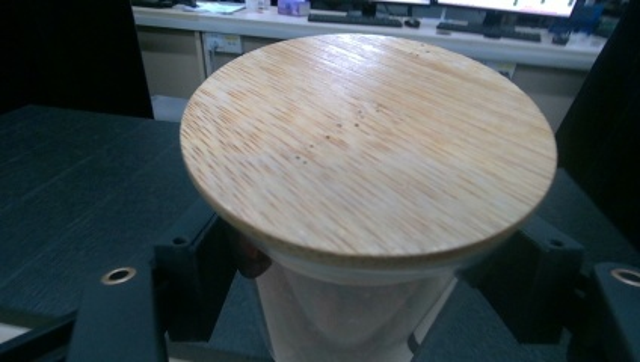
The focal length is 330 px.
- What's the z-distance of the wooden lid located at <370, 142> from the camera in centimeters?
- 6.7 centimeters.
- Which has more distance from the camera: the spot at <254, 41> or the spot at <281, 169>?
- The spot at <254, 41>.
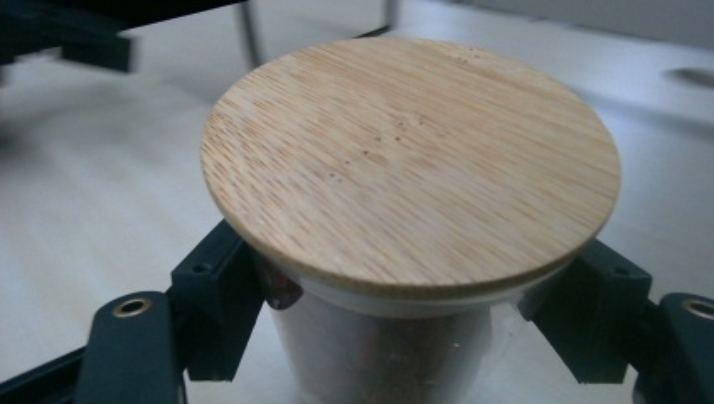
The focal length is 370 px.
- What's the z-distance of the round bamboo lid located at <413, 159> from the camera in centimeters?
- 6.6 centimeters.
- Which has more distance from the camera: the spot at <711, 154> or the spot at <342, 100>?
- The spot at <711, 154>.
